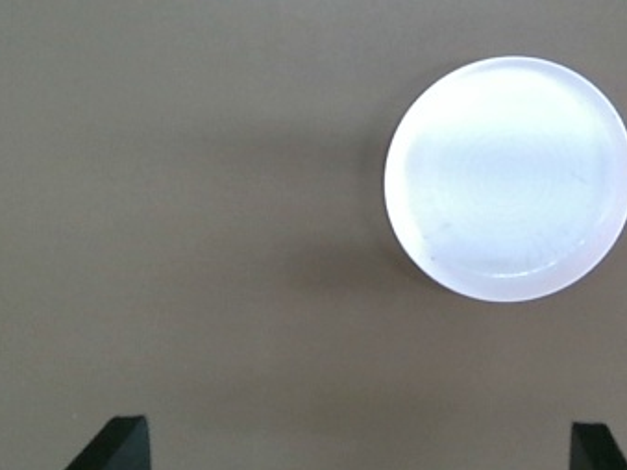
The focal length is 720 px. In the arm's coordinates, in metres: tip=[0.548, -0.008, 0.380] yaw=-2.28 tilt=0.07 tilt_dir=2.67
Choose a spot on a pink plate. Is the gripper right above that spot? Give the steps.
Pink plate: pixel (509, 176)
Going straight down, the gripper lands at: (384, 167)
Gap right in the picture ~ 0.095 m
Gap up in the picture ~ -0.011 m
Picture right, in the arm's axes = (cos(yaw), sin(yaw)) = (cos(-2.28), sin(-2.28)) = (-0.651, -0.759)
Picture up, in the arm's axes = (-sin(yaw), cos(yaw)) = (0.759, -0.651)
Move = gap right * picture right + gap up * picture up = 0.095 * (-0.651, -0.759) + (-0.011) * (0.759, -0.651) = (-0.070, -0.065) m
New position = tip + move = (0.548, -0.008) + (-0.070, -0.065) = (0.478, -0.073) m
Length of the move = sqrt((-0.070)**2 + (-0.065)**2) = 0.096 m
Lined up (within 0.02 m)? 0.096 >= 0.02, so no
